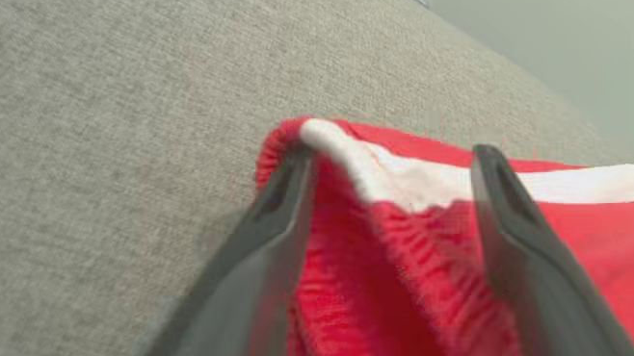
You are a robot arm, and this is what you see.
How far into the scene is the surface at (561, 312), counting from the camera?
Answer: 6.6 cm
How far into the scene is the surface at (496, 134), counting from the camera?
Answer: 22.4 cm
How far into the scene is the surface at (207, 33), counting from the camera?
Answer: 16.3 cm
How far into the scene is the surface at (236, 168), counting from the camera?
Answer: 13.8 cm
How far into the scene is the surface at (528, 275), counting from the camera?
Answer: 7.3 cm
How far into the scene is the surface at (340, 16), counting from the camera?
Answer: 21.6 cm
